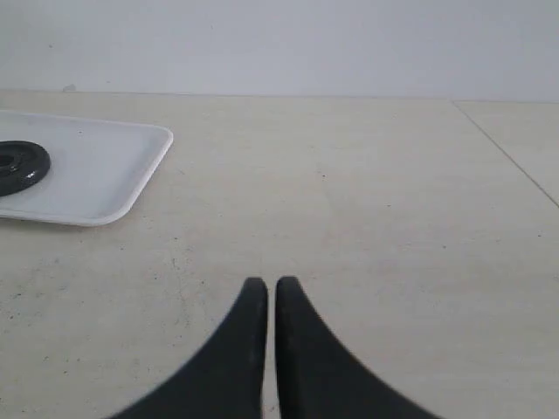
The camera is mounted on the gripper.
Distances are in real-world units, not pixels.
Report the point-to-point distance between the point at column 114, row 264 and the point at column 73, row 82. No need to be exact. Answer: 39 cm
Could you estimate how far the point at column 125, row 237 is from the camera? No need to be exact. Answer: 38 cm
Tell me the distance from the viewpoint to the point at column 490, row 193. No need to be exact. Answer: 47 cm
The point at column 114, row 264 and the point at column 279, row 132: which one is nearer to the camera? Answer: the point at column 114, row 264
